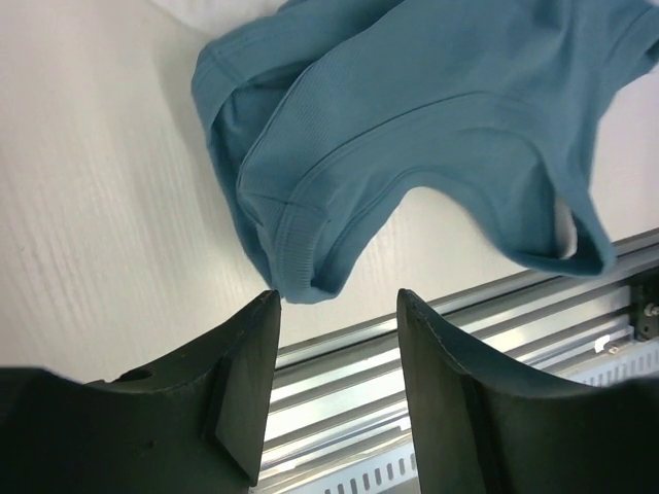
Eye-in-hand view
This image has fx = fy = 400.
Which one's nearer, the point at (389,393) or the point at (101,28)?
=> the point at (101,28)
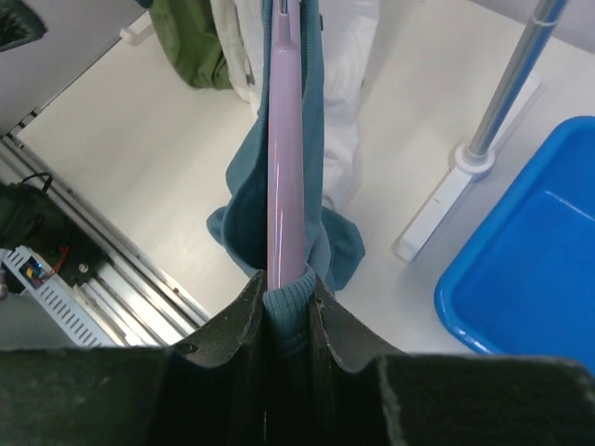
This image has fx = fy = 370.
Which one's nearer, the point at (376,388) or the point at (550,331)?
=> the point at (376,388)
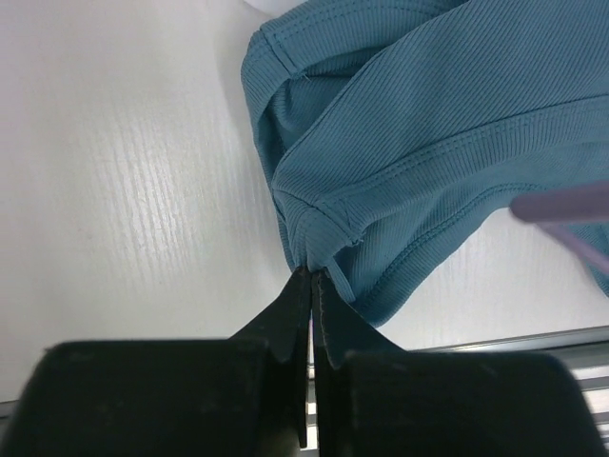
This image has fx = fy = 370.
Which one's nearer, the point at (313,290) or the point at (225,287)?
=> the point at (313,290)
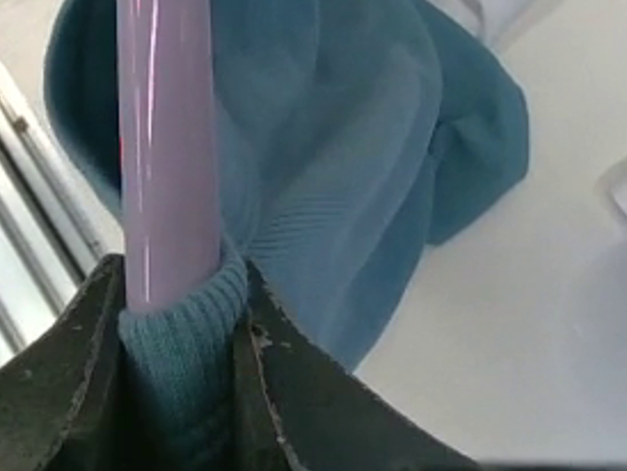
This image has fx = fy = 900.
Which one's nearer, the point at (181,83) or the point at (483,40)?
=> the point at (181,83)
